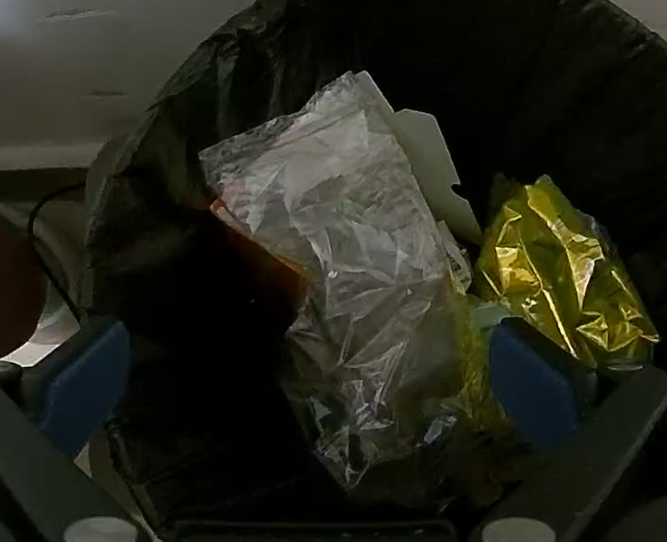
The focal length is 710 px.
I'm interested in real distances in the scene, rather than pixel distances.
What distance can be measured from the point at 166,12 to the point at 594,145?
0.251 meters

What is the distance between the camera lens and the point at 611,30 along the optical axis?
281mm

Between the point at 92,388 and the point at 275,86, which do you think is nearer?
the point at 92,388

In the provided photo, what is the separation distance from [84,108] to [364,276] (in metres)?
0.354

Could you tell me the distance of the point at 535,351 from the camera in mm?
127

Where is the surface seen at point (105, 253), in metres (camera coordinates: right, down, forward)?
(-0.076, -0.005, 0.232)

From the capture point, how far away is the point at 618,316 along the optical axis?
318mm

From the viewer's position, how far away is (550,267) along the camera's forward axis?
0.331 meters

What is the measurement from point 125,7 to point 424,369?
27.1 cm

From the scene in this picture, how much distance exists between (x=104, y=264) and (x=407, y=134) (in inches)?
5.73

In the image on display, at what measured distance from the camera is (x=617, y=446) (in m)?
0.079

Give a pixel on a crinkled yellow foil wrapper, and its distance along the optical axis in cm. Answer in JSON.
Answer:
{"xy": [556, 271], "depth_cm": 32.8}

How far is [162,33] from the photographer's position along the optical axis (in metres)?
0.417

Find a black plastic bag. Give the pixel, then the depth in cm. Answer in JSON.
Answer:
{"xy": [604, 90], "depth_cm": 29.9}

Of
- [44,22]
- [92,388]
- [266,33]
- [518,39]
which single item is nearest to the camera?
[92,388]

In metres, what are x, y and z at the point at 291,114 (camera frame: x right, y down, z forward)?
(-0.017, -0.062, 0.279)

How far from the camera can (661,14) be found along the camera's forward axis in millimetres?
416

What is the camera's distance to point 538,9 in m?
0.286

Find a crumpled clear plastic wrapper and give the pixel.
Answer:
(356, 263)
